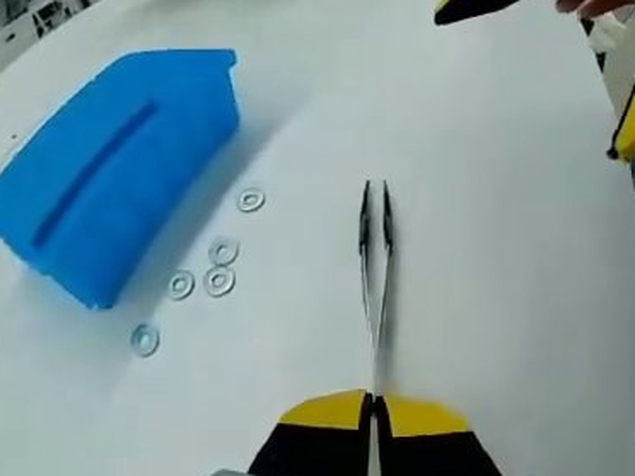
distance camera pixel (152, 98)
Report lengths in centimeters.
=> Roughly 26.2cm from the viewpoint.
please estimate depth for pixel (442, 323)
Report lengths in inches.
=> It's roughly 6.0in from the lens.
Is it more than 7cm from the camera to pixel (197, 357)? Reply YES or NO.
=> YES
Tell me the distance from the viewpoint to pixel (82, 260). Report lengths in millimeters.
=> Somewhere near 145mm.
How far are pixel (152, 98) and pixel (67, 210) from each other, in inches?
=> Roughly 4.5in.
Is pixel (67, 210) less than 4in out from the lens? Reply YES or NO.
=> NO
